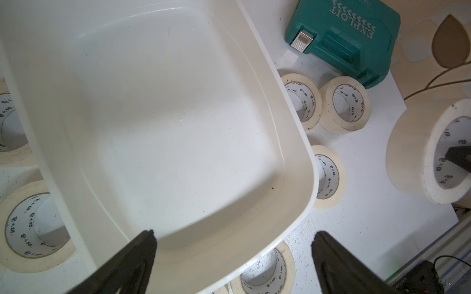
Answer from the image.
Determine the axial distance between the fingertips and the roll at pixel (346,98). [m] Ignoring sideways offset, the roll at pixel (346,98) is ahead of the fingertips along the approach axis by 0.334 m.
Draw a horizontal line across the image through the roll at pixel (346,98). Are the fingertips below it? Yes.
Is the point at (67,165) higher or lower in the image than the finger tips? In the image, the point at (67,165) appears higher than the finger tips.
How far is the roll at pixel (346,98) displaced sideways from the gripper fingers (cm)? For the fingers to line up with the roll at pixel (346,98), the hand should shift 26.5 cm to the right.
